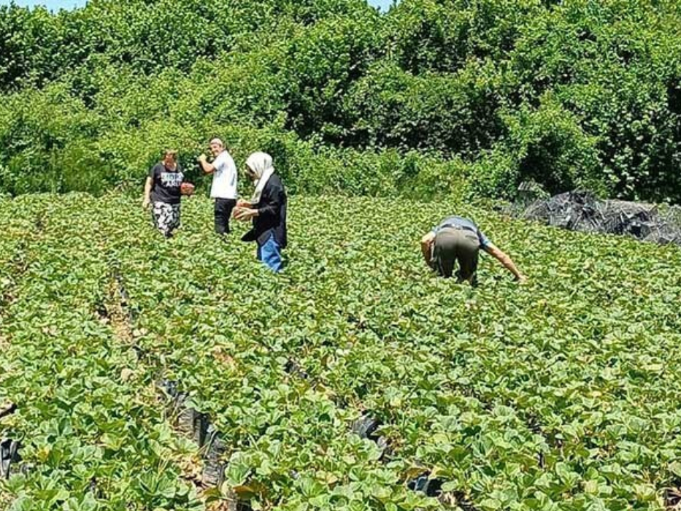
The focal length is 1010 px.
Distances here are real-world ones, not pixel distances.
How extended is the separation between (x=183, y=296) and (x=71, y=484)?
374 centimetres

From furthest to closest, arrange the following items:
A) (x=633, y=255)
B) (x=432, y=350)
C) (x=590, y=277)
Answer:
(x=633, y=255)
(x=590, y=277)
(x=432, y=350)

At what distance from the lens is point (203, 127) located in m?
23.2

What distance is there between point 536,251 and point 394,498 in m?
8.01

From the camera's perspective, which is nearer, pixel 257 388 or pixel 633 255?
pixel 257 388

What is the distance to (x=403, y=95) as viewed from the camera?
86.4ft

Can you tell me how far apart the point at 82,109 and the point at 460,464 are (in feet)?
74.2

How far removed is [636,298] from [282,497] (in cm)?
516

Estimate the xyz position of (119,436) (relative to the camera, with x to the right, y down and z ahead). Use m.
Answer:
(-0.87, 0.71, 3.97)

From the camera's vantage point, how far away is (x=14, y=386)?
4.87 meters

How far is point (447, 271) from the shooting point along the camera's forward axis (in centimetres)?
861

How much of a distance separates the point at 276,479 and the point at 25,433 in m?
1.28

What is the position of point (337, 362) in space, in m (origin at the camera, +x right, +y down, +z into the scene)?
(-0.02, 0.57, 5.41)

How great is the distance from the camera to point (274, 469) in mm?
3622

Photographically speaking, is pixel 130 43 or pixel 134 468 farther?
pixel 130 43

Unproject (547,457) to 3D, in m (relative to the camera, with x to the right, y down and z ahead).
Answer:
(0.81, 0.79, 3.91)

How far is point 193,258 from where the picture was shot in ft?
28.9

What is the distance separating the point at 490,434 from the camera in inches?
157

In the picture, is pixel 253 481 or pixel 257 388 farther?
pixel 257 388

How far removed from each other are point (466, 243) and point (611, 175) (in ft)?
55.0

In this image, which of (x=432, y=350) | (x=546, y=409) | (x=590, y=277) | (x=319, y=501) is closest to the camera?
(x=319, y=501)

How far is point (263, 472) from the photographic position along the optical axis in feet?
11.8

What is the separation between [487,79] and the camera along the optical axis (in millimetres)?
25378
